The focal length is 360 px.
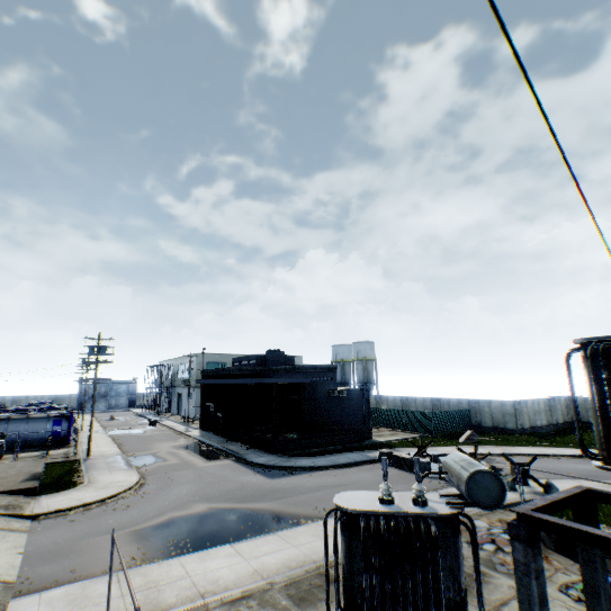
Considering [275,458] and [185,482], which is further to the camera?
[275,458]

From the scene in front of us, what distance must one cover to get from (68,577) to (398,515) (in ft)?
34.8

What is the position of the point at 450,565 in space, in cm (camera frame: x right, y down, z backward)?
(303, 552, -770)

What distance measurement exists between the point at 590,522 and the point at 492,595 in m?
4.86

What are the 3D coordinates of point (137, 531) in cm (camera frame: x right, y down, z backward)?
(-686, 927, -1416)

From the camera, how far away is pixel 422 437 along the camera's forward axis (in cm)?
3757

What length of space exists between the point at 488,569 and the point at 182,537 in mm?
10722

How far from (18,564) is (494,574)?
601 inches

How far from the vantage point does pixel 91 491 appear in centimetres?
1875

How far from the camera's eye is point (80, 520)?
15.3 m

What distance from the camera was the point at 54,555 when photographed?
39.8 feet

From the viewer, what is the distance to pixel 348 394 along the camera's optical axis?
3497 centimetres

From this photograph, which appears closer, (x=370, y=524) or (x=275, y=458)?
(x=370, y=524)

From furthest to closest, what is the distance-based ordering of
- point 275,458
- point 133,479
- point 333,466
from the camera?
point 275,458, point 333,466, point 133,479

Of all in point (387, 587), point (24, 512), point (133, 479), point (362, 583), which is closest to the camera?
point (387, 587)

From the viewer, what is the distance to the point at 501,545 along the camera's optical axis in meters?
12.9

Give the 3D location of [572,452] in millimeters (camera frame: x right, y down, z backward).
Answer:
(20401, 11505, -28737)

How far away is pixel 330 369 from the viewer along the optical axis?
34251 millimetres

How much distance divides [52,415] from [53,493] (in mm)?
17995

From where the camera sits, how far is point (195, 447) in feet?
107

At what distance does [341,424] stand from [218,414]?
13.5 meters

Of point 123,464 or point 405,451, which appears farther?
point 405,451

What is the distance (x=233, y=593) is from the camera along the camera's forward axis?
32.0 ft
